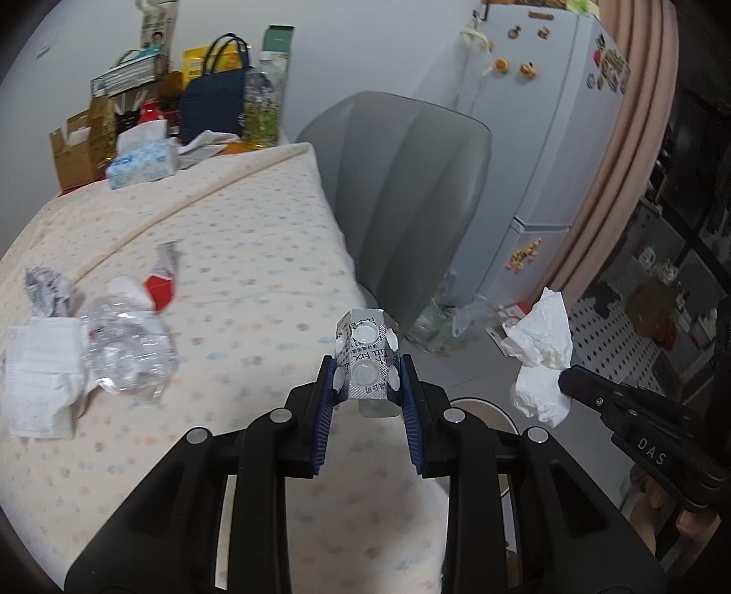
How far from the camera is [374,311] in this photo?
0.121 meters

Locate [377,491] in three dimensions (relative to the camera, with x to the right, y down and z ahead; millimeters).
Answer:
(7, 121, 140)

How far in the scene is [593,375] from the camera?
0.132 m

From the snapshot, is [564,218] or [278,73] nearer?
[278,73]

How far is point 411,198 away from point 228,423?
0.514 metres

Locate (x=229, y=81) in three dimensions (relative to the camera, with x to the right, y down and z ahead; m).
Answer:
(-0.314, -0.490, 0.454)

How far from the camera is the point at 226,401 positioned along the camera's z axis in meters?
0.164

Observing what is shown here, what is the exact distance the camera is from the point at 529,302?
130.9cm

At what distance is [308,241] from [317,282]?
6.7 centimetres

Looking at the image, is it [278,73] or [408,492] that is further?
[278,73]

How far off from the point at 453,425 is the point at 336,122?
688 millimetres

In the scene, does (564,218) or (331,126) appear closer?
(331,126)

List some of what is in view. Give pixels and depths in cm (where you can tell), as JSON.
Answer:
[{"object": "table", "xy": [256, 256], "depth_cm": 27.4}, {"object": "white fridge", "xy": [548, 137], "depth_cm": 65.0}, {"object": "dark blue bag", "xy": [215, 110], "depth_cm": 48.5}, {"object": "tissue box", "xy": [141, 165], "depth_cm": 33.1}, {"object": "grey chair", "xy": [411, 183], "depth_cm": 54.1}, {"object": "crushed clear plastic bottle", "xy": [125, 350]}]

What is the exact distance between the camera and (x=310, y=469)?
2.44 inches

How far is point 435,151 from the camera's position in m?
0.494

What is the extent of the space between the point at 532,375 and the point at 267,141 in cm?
63.3

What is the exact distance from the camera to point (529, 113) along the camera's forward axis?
0.677 metres

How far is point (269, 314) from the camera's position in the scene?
0.738 feet
